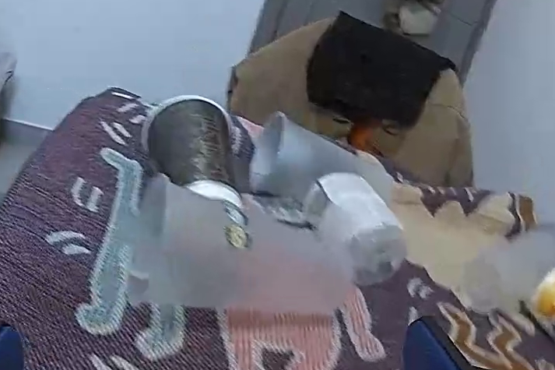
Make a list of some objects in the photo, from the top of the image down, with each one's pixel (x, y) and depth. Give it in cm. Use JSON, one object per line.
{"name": "black cloth", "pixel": [358, 71], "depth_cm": 103.8}
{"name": "brown chair", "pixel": [436, 149], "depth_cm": 93.1}
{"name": "frosted plastic cup", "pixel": [288, 158], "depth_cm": 47.1}
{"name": "frosted plastic cup", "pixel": [343, 209], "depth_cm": 41.9}
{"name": "frosted plastic cup", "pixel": [191, 249], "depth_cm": 28.4}

